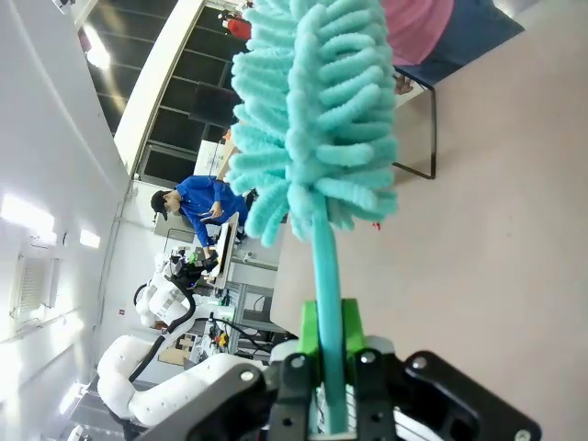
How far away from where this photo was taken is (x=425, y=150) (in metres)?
0.595

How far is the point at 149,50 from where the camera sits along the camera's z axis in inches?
240.04

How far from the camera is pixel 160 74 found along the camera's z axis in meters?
6.207

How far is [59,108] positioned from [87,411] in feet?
13.339

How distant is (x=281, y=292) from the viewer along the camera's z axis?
116.6 centimetres

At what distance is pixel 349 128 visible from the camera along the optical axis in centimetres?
12.9

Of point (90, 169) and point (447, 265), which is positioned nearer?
point (447, 265)

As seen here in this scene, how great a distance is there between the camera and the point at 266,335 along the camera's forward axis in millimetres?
2509

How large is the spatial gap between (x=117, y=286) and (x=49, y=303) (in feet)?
10.068

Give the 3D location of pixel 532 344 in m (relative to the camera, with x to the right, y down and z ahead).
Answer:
(0.297, 0.139, 0.310)

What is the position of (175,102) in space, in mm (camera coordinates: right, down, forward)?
(-2348, -2693, 6464)

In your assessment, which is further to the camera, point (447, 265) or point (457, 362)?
point (447, 265)

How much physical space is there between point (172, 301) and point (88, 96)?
9.713ft

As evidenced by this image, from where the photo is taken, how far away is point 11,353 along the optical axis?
7.117ft

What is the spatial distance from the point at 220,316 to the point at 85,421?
10.317ft

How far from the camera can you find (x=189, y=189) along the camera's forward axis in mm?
2763

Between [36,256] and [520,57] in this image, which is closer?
[520,57]
